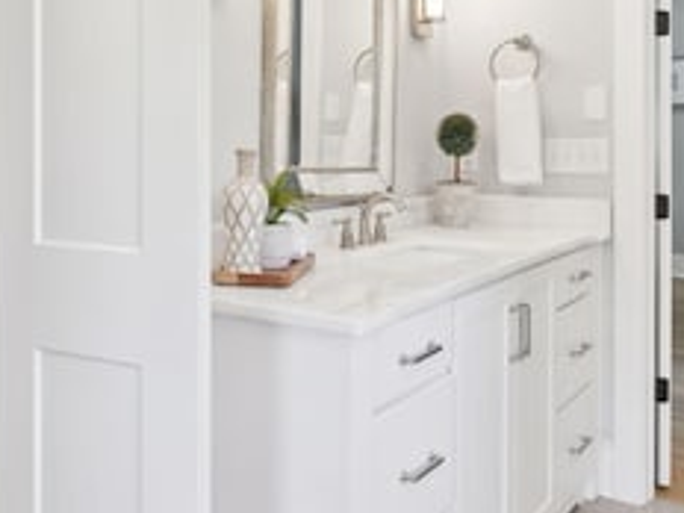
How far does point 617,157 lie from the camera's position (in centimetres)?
274

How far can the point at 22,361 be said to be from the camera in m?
1.31

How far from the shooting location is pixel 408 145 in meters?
2.84

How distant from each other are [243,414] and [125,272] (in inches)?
17.1

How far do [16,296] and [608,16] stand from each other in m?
2.14

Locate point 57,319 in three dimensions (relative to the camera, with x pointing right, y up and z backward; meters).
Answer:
(-0.44, -0.10, -1.26)

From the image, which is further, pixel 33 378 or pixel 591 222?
pixel 591 222

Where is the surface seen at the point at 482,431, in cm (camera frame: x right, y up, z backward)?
(29, -37, -189)

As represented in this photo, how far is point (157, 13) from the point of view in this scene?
3.67 ft

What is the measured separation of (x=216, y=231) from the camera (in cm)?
184

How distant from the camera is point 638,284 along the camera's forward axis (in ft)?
9.04

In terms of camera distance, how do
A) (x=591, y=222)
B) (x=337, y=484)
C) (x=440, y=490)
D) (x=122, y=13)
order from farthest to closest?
(x=591, y=222)
(x=440, y=490)
(x=337, y=484)
(x=122, y=13)

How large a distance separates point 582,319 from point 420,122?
0.85 m

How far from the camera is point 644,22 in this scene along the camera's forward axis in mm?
2659

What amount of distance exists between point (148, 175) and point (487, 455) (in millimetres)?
1120

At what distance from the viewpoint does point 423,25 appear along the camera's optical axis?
2803 millimetres

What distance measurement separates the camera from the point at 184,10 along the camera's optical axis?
110cm

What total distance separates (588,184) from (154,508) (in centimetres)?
201

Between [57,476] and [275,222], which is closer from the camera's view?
[57,476]

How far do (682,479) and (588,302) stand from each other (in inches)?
30.9

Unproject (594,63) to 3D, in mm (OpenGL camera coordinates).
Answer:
(810, 644, -2758)

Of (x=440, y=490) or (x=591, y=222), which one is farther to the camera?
(x=591, y=222)

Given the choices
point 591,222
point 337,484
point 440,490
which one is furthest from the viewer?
point 591,222
